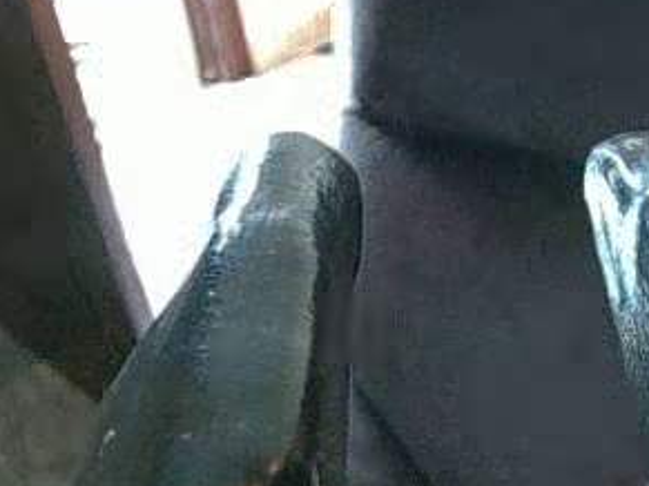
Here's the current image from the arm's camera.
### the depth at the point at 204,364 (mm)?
63 millimetres

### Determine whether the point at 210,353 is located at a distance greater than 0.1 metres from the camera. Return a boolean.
False

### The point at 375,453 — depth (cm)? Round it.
54 centimetres

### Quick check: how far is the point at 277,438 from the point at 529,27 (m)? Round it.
0.40 metres

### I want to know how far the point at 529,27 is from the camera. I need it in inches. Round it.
17 inches

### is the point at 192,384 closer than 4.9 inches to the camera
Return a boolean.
True

